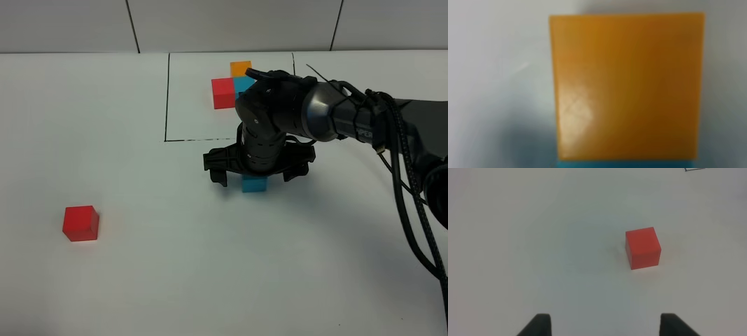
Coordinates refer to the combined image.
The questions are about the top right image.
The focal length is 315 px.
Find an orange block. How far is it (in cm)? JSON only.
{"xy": [627, 85], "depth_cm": 9.5}
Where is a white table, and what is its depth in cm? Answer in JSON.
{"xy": [500, 69], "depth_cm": 13.0}
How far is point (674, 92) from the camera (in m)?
0.095
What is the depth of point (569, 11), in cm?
12.5
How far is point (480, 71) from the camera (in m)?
0.130
